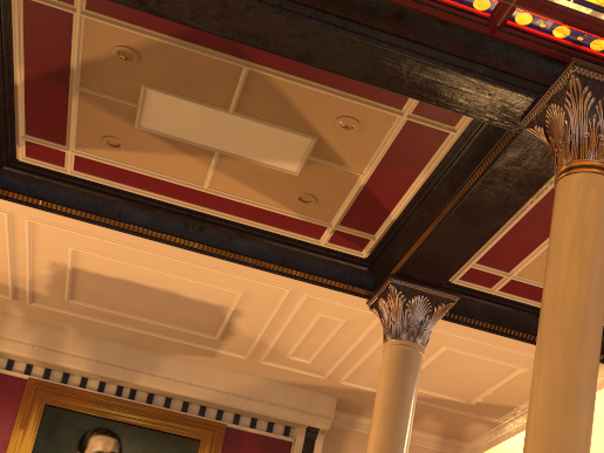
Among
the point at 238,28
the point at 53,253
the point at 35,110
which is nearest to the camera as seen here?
the point at 238,28

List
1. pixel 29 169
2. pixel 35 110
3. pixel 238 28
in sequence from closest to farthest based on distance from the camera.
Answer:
pixel 238 28
pixel 35 110
pixel 29 169

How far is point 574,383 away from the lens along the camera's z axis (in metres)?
5.24

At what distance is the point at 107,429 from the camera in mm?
12613

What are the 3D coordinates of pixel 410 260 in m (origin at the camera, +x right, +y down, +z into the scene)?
(0.90, 0.28, 8.44)

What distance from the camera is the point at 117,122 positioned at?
26.3 ft

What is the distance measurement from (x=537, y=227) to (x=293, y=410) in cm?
561

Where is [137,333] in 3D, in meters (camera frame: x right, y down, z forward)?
(-1.96, 1.29, 12.33)

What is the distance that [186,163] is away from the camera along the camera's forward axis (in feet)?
27.4

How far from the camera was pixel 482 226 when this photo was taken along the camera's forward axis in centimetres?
774

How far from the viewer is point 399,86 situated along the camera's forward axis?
645cm

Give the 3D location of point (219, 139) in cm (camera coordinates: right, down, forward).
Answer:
(-63, -63, 796)

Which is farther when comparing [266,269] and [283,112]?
[266,269]

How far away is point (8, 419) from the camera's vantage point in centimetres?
1240

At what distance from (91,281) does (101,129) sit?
3368 mm

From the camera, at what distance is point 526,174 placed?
703 centimetres

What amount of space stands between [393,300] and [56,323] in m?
5.38

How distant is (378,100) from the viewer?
23.4 ft

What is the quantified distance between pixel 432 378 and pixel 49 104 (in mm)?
5896

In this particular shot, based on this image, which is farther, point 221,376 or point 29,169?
point 221,376

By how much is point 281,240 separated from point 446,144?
7.23 ft

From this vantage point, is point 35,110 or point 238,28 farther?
point 35,110

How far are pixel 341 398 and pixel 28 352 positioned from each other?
156 inches
